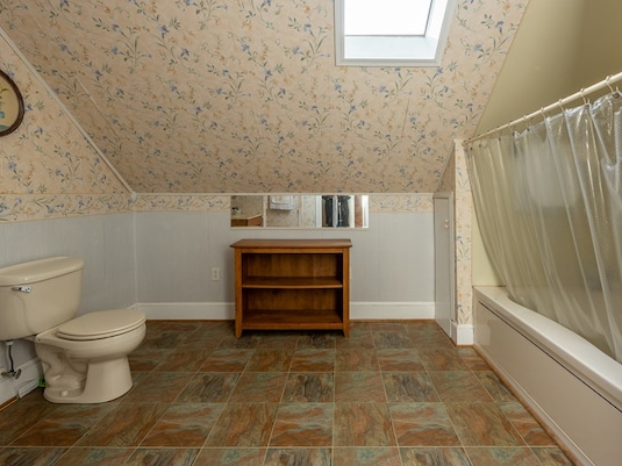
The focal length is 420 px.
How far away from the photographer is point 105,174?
3.06 metres

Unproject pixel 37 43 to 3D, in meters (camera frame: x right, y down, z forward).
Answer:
(-1.40, -0.97, 2.17)

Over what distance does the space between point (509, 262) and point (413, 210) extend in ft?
3.62

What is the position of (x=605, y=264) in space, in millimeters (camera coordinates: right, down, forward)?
(1049, 112, 1500)

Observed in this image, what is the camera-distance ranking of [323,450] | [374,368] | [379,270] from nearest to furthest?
1. [323,450]
2. [374,368]
3. [379,270]

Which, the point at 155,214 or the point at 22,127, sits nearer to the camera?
the point at 22,127

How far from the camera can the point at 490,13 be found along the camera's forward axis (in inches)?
79.0

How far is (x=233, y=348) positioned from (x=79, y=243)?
1.21 meters

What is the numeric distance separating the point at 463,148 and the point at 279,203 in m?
1.45

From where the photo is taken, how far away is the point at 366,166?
10.0 feet

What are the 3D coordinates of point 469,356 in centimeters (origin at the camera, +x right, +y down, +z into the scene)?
(101, 79, 270)

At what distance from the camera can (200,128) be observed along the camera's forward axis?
2.72 metres

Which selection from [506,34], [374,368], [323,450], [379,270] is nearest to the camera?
[323,450]

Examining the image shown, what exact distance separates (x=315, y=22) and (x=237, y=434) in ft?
6.39

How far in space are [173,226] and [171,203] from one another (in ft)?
0.60

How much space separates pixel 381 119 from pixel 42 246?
211cm

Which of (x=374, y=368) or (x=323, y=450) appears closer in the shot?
(x=323, y=450)

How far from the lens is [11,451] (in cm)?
176

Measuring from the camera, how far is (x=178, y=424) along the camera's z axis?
1954mm

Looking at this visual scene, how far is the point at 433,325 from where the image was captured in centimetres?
333

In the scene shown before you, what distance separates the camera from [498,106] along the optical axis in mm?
2507

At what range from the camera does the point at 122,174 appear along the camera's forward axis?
3.24 metres
